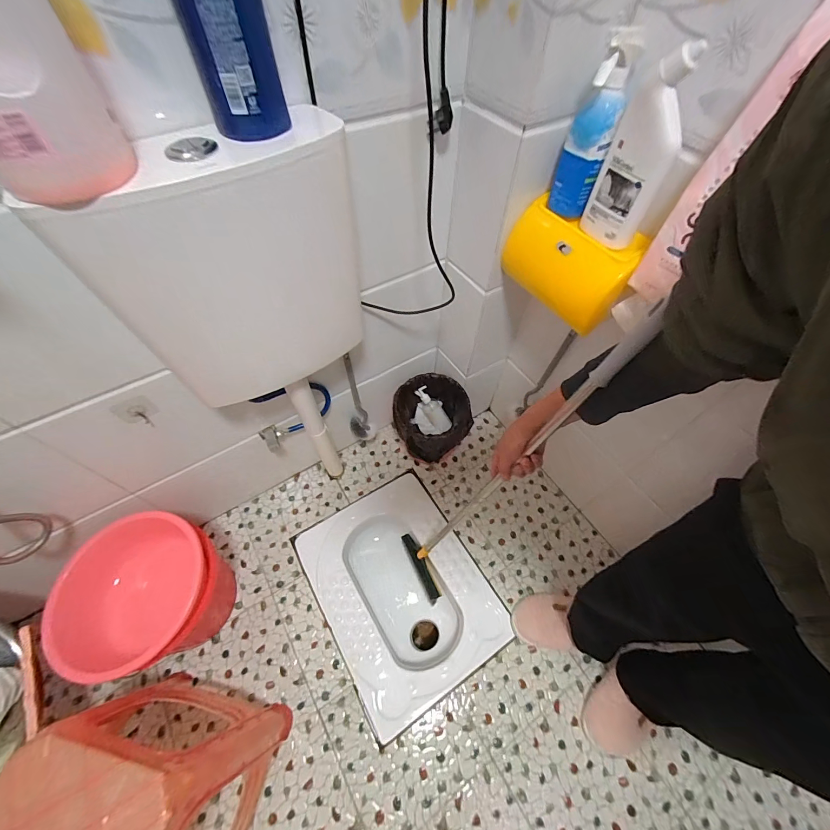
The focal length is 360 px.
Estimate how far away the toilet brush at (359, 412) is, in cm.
104.4
